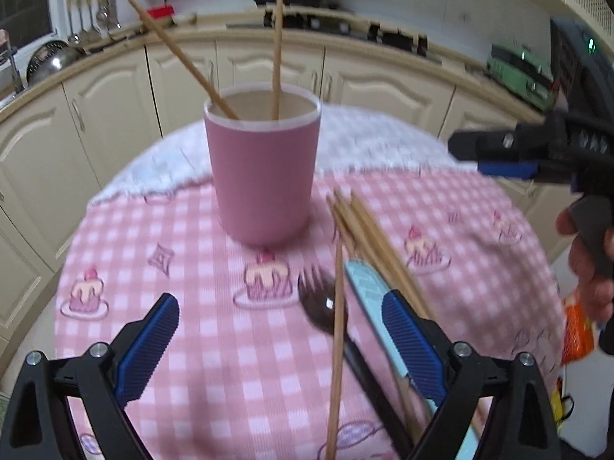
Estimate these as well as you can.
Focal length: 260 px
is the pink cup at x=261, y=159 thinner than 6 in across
Yes.
